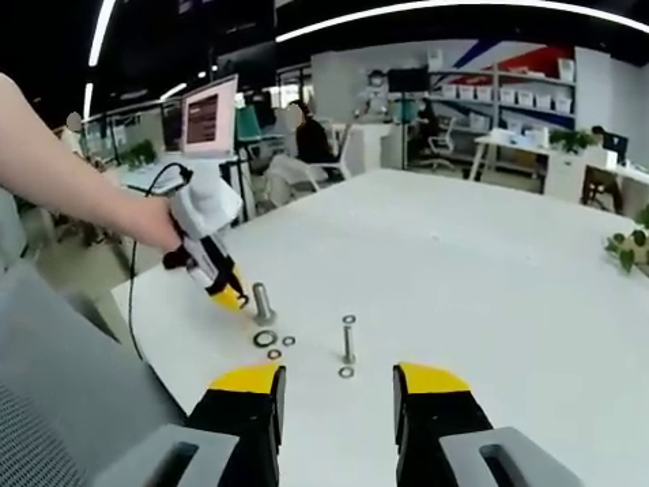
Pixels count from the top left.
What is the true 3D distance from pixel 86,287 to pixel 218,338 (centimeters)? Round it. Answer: 250 centimeters
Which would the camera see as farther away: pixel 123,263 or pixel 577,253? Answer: Pixel 123,263
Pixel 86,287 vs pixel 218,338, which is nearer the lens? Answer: Pixel 218,338
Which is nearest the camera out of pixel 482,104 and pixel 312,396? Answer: Pixel 312,396
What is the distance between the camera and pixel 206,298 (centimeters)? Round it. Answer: 49 centimeters
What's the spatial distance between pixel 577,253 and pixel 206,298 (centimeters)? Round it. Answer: 83 centimeters
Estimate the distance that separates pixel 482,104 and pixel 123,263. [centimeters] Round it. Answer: 568 centimeters
